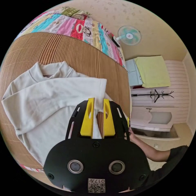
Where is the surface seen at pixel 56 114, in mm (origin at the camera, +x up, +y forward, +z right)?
(-56, 182, -163)

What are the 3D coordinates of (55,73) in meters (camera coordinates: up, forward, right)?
(0.100, 0.168, -0.164)

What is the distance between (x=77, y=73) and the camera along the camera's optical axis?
242 millimetres

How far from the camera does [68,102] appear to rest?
0.199 m

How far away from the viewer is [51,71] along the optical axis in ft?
0.542

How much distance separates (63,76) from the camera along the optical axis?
0.633 ft

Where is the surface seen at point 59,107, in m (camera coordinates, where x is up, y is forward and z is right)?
(-0.030, 0.186, -0.145)

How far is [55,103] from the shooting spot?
0.174 m

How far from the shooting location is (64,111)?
20.2 centimetres

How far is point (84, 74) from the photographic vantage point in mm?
283

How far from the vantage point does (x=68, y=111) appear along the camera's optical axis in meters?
0.210

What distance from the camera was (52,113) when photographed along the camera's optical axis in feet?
0.551
